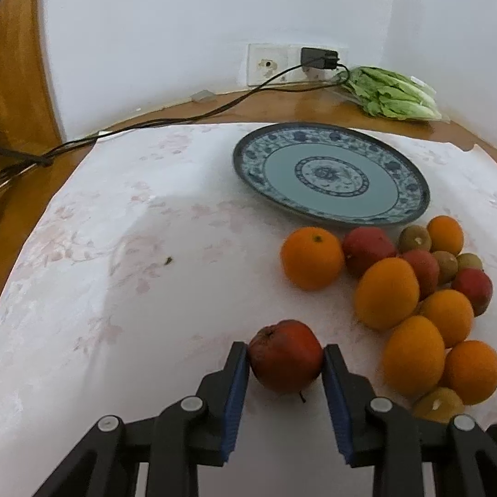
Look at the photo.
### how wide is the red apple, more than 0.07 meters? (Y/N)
N.

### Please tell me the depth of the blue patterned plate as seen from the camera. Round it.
0.25 meters.

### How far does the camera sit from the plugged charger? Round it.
0.38 meters.

